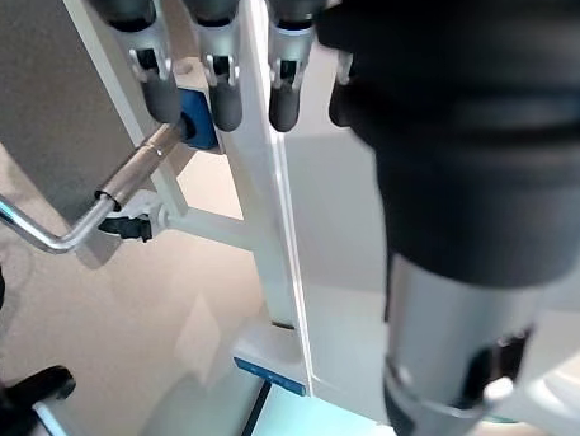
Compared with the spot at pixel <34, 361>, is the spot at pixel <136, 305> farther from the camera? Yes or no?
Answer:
yes
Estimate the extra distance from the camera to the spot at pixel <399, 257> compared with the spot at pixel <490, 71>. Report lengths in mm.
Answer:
about 24 mm
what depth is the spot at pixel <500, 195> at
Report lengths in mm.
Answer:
about 56 mm
